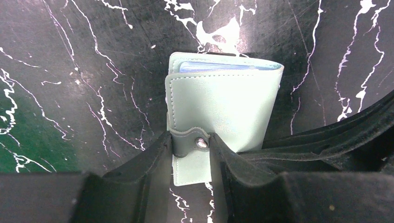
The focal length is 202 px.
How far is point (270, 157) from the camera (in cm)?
13.8
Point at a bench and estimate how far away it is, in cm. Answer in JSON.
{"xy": [84, 69], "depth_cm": 13.5}
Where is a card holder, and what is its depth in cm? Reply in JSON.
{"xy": [223, 107], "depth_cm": 14.1}
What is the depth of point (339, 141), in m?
0.095
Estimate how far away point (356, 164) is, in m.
0.089
